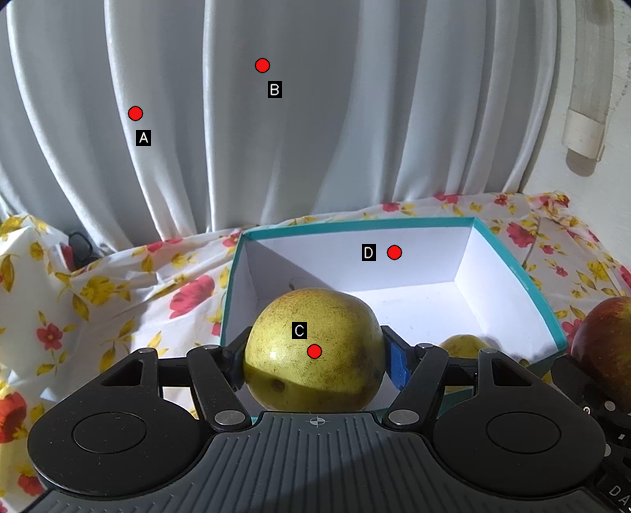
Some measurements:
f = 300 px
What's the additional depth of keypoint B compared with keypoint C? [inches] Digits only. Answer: 9.3
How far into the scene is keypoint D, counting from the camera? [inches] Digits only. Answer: 13.9
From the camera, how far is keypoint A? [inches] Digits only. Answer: 12.0
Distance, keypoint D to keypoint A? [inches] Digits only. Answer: 15.3
